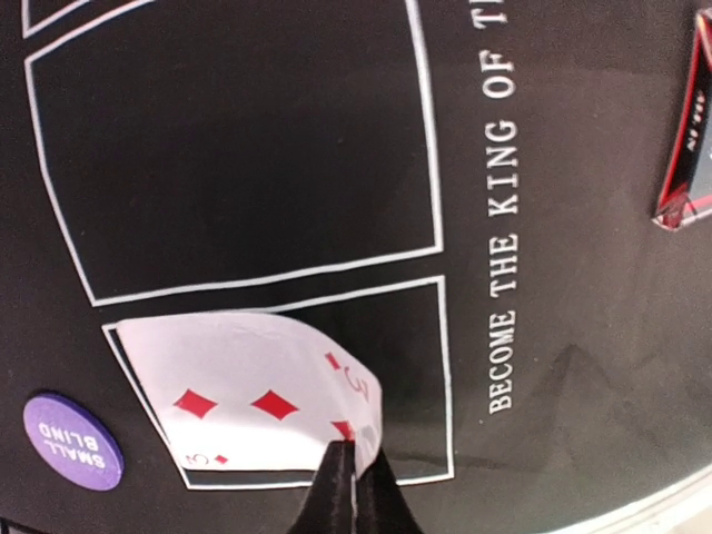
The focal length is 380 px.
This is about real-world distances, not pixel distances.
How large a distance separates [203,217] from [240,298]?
2.2 cm

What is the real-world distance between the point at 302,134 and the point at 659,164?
0.313 ft

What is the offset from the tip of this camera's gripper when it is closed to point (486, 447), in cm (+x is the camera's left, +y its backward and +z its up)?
(-4.2, -1.1, -0.6)

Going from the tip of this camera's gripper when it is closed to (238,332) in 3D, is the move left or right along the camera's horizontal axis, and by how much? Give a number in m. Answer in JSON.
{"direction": "left", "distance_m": 0.028}

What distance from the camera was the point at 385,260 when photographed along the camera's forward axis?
0.09 metres

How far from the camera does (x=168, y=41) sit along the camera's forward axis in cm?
6.6

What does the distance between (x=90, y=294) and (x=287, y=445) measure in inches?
2.68

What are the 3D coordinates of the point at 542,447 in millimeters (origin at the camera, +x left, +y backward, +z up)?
(-63, -106, -62)

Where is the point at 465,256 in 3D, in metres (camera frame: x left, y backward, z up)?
(-0.027, -0.088, 0.001)

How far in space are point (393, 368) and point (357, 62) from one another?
7.5 cm

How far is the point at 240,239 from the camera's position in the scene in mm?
84

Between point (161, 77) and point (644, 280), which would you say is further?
point (644, 280)

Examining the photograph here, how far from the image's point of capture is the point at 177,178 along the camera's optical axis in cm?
7.8

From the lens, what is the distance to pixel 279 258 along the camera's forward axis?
86 millimetres

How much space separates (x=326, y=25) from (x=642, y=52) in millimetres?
80

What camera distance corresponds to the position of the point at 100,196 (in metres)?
0.08

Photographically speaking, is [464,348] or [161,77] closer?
[161,77]

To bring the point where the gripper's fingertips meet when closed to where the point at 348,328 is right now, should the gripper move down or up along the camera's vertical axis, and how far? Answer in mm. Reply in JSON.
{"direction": "up", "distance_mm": 35}

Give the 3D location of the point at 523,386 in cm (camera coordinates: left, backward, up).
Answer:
(-5.1, -10.1, -3.7)

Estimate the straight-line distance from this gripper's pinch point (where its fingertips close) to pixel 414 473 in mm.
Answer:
28

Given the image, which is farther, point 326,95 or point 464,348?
point 464,348

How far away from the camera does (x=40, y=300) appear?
88 mm

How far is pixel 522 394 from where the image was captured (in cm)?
10.2

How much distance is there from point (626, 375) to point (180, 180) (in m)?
0.15

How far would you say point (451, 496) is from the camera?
110mm
